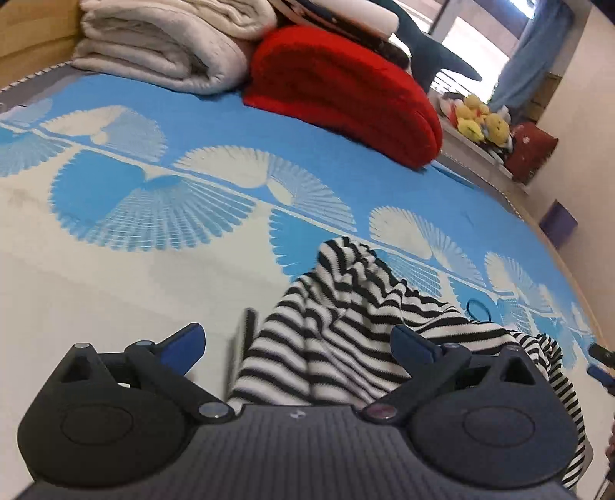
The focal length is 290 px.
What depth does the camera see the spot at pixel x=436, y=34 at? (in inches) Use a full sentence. In this image, the depth of the spot at pixel x=436, y=34 is roughly 56.2 in.
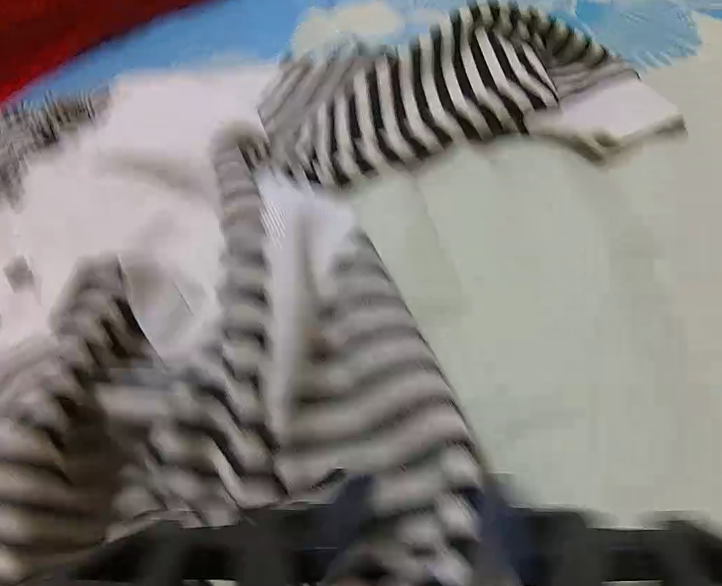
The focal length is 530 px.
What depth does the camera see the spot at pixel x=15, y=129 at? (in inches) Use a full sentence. In this image, the depth of the spot at pixel x=15, y=129 is roughly 19.5 in.
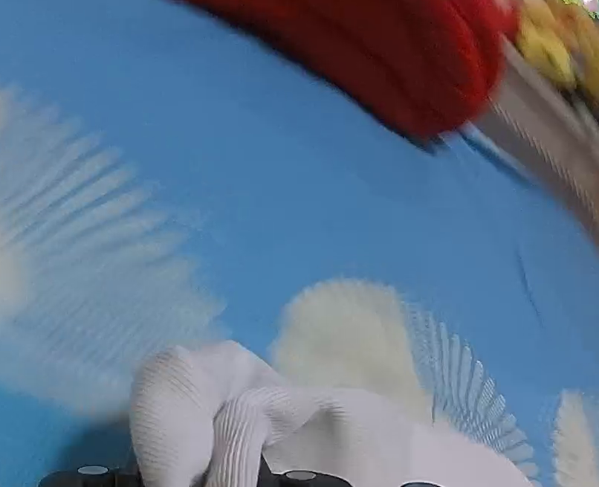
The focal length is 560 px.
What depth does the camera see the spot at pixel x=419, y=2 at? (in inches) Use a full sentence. In this image, the depth of the spot at pixel x=419, y=2 is roughly 19.8 in.
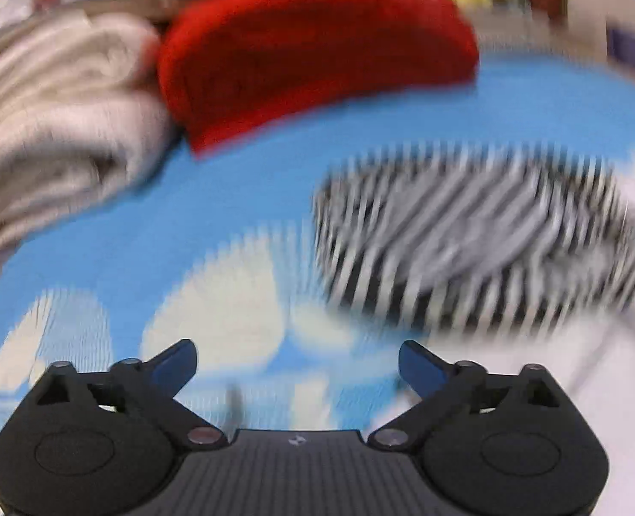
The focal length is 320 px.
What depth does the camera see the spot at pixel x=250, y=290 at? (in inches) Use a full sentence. In this image, the depth of the spot at pixel x=250, y=290 is roughly 10.2 in.
